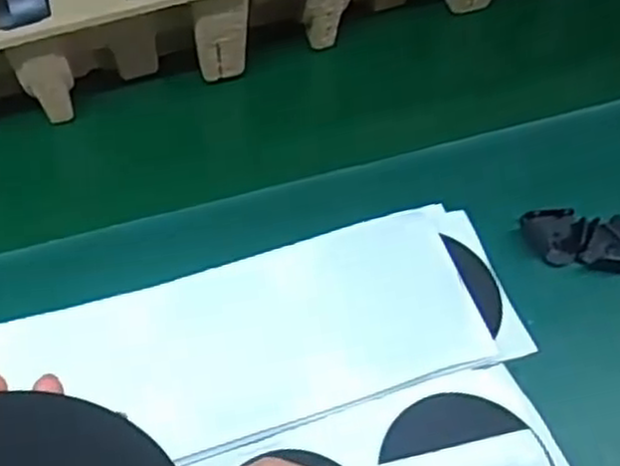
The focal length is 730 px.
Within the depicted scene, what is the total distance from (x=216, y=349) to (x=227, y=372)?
0.051 ft

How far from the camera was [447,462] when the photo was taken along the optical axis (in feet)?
1.366

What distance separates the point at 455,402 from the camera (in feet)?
1.449

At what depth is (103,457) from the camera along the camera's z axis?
0.820ft

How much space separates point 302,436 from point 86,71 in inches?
13.11

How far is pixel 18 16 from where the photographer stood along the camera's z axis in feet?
1.542

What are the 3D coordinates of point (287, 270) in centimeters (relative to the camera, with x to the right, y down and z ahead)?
(-1.6, 2.4, 46.4)

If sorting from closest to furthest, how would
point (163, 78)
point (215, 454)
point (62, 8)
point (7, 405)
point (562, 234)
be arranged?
1. point (7, 405)
2. point (215, 454)
3. point (62, 8)
4. point (562, 234)
5. point (163, 78)

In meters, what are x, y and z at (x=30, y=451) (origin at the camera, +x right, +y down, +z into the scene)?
(-0.097, 0.076, 0.243)

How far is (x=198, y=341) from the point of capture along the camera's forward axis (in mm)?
444

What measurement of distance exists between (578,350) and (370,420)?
0.149m

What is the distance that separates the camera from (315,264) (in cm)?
46.7

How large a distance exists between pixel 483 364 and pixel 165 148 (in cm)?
32.5

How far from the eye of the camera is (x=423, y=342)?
0.451 meters

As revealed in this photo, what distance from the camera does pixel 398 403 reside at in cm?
43.7

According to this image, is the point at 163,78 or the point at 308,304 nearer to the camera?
the point at 308,304

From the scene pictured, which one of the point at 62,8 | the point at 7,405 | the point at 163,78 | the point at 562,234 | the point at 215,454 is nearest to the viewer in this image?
the point at 7,405

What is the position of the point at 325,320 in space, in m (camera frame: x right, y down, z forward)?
(0.008, 0.054, 0.455)

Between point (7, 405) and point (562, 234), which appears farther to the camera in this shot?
point (562, 234)

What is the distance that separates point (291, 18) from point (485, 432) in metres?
0.344

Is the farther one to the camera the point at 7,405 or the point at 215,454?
the point at 215,454

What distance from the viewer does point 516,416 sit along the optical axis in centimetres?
43.7

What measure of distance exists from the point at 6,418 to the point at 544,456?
0.967 ft
